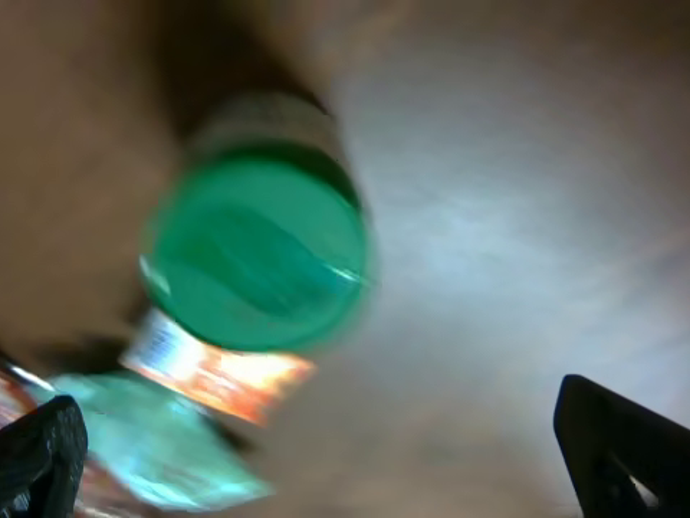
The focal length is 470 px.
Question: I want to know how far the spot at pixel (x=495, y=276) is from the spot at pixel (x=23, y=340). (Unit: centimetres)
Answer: about 25.5 cm

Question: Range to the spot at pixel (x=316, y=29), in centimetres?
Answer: about 17.9 cm

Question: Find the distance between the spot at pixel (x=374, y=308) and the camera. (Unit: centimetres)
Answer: about 24.9 cm

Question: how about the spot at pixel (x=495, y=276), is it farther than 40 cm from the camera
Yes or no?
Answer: no

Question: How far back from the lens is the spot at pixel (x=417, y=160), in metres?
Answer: about 0.210 m

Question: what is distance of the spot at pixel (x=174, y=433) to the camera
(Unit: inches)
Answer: about 10.2 in

